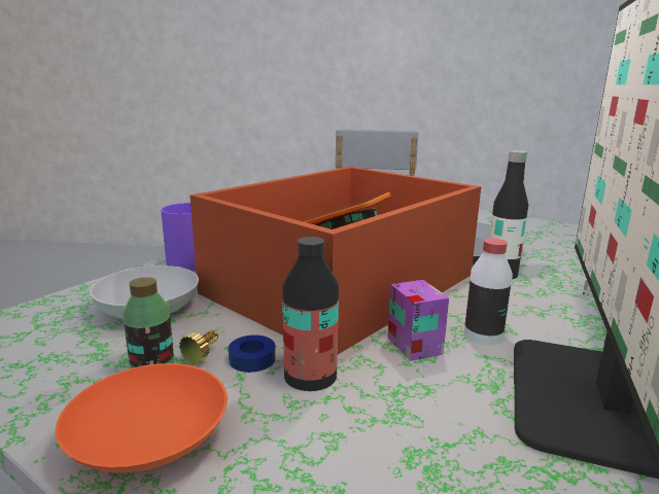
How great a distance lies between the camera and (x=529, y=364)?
2.001ft

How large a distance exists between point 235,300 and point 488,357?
37.7cm

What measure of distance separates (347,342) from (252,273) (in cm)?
17.0

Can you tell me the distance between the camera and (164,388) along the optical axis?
545 mm

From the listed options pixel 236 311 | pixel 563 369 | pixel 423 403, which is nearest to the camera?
pixel 423 403

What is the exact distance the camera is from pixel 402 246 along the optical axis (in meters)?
0.706

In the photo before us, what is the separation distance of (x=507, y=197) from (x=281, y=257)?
0.445 m

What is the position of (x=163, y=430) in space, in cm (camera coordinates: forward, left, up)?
(49.4, 16.9, -18.7)

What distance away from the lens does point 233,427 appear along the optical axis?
1.661 feet

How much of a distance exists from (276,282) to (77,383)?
26.9cm

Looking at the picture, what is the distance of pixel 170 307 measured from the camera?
704mm

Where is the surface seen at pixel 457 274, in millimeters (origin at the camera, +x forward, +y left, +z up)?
(873, -230, -49)

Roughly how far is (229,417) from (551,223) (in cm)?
104.5

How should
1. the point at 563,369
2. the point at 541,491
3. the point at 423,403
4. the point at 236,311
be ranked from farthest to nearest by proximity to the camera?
the point at 236,311 > the point at 563,369 > the point at 423,403 > the point at 541,491

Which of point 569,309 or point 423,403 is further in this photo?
point 569,309

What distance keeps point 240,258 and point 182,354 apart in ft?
0.535

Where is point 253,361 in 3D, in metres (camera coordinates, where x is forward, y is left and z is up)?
(0.599, 0.093, -0.141)

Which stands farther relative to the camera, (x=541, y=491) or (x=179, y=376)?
(x=179, y=376)

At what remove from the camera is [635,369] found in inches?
16.04

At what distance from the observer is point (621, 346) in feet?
1.498

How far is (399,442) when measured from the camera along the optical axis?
49.0 cm

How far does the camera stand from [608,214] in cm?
57.8
